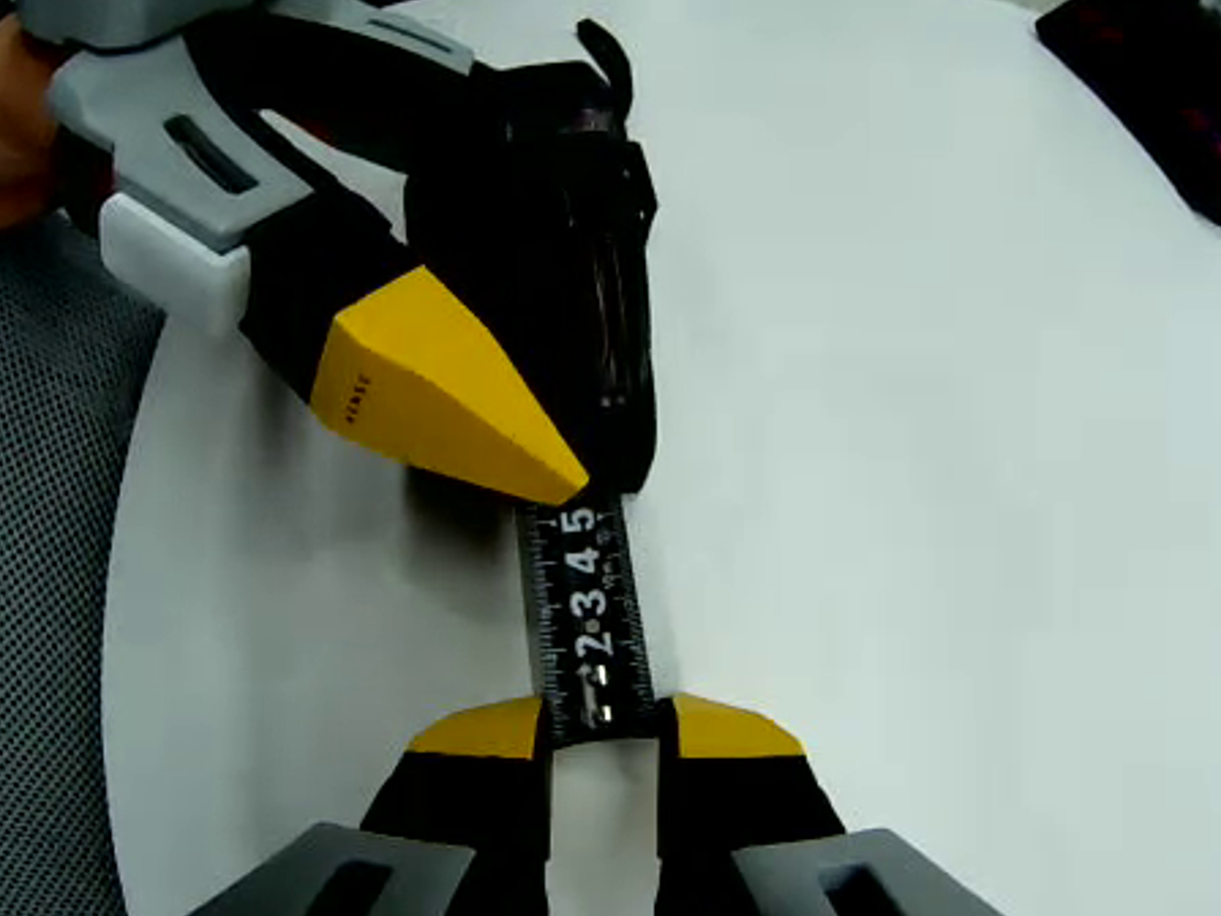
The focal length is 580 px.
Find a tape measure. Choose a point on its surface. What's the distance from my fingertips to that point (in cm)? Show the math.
Where the fingertips would meet: pixel (622, 672), depth ≈ 12.5 cm
Tape measure: pixel (584, 617), depth ≈ 10.8 cm
Forward = object depth - fingertip depth = 10.8 - 12.5 = -1.7 cm
Right of the fingertips ≈ -0.8 cm
Down from the fingertips ≈ -2.1 cm
Distance = sqrt(forward^2 + right^2 + down^2) = sqrt((-1.7)^2 + (-0.8)^2 + (-2.1)^2) = 2.8 cm
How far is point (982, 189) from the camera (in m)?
0.186
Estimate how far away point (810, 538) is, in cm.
13.7
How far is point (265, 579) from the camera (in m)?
0.140
